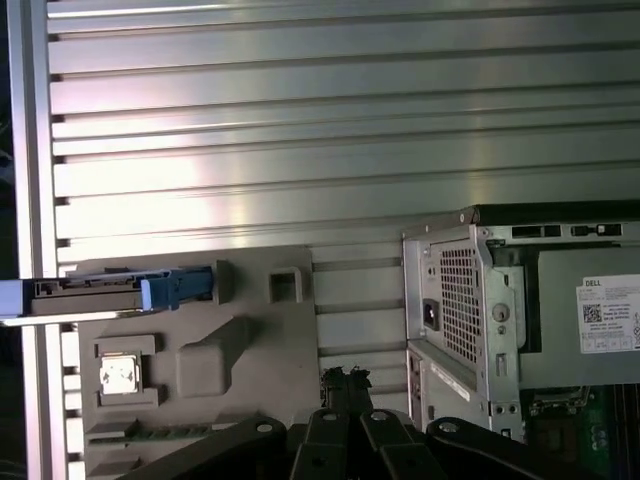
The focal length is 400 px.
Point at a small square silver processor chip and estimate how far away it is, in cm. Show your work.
Pixel: (118, 373)
Edges: (100, 374), (139, 372)
Span in pixels = √((139 - 100)² + (374 - 372)²) = 39 px
True span ≈ 3.4 cm
Distance from the camera = focal length × true span / span in pixels = 400 × 3.4 / 39 = 34.9 cm
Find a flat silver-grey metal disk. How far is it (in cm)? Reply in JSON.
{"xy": [91, 296], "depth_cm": 21.5}
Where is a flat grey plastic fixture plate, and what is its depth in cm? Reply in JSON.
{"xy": [261, 341], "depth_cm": 36.3}
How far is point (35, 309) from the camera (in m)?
0.214
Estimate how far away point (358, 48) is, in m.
0.382
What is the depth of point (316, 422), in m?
0.110
